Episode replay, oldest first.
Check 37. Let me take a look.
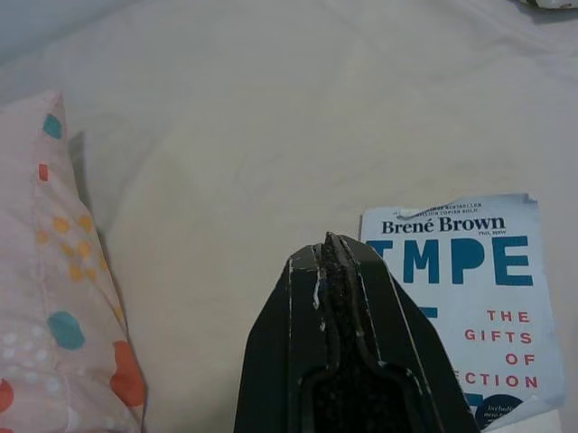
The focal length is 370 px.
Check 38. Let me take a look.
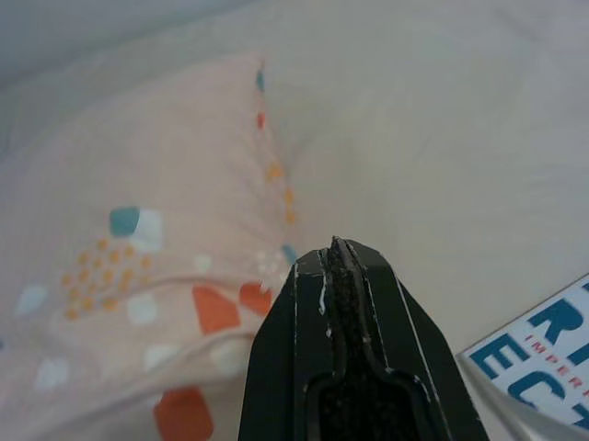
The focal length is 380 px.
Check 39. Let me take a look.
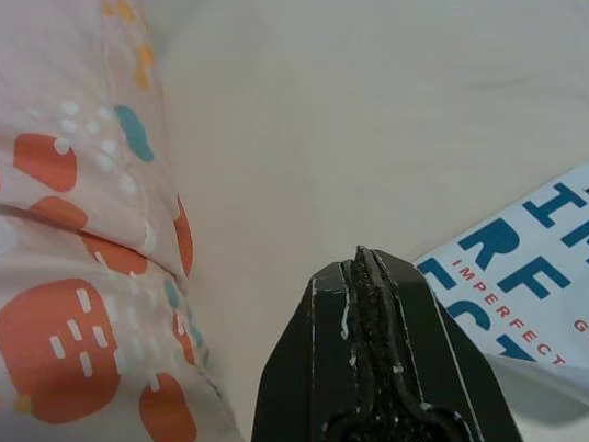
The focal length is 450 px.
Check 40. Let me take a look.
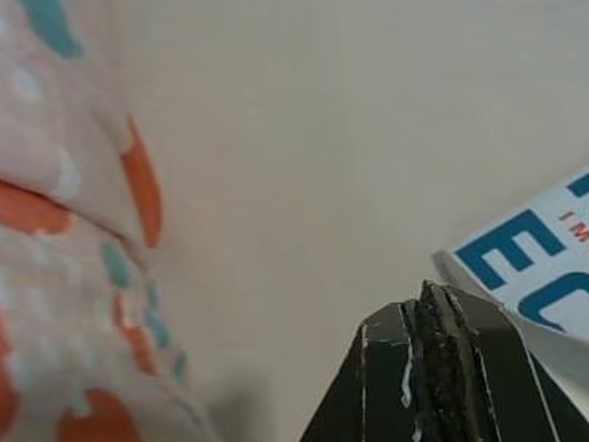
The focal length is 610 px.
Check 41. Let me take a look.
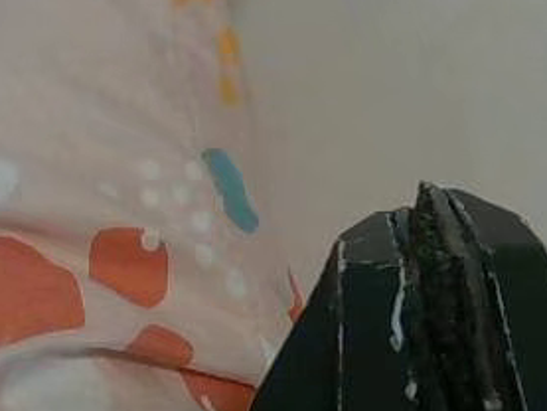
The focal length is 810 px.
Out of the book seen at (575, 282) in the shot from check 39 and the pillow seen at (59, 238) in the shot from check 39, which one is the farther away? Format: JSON {"estimate": "book"}
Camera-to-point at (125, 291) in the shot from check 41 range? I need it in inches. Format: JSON {"estimate_in": 8}
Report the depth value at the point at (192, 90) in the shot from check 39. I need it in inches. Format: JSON {"estimate_in": 14}
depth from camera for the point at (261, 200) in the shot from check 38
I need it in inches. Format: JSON {"estimate_in": 12}
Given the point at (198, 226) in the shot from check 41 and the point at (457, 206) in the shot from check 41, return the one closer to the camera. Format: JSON {"estimate": "point at (457, 206) in the shot from check 41"}
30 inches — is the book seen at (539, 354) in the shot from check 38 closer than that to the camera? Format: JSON {"estimate": true}
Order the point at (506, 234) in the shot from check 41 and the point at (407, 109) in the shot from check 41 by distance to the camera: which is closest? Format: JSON {"estimate": "point at (506, 234) in the shot from check 41"}
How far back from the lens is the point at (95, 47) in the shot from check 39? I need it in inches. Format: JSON {"estimate_in": 9}
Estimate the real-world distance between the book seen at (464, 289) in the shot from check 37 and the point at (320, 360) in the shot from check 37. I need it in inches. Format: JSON {"estimate_in": 10}
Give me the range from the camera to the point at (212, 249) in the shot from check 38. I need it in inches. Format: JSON {"estimate_in": 10}
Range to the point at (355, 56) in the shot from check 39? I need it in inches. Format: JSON {"estimate_in": 14}
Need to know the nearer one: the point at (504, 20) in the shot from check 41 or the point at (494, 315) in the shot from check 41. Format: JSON {"estimate": "point at (494, 315) in the shot from check 41"}
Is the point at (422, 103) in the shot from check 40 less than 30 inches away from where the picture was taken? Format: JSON {"estimate": true}
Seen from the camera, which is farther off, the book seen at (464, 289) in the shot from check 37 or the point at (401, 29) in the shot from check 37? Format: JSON {"estimate": "point at (401, 29) in the shot from check 37"}
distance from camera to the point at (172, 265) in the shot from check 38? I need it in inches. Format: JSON {"estimate_in": 9}
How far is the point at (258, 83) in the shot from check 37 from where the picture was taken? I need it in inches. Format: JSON {"estimate_in": 18}
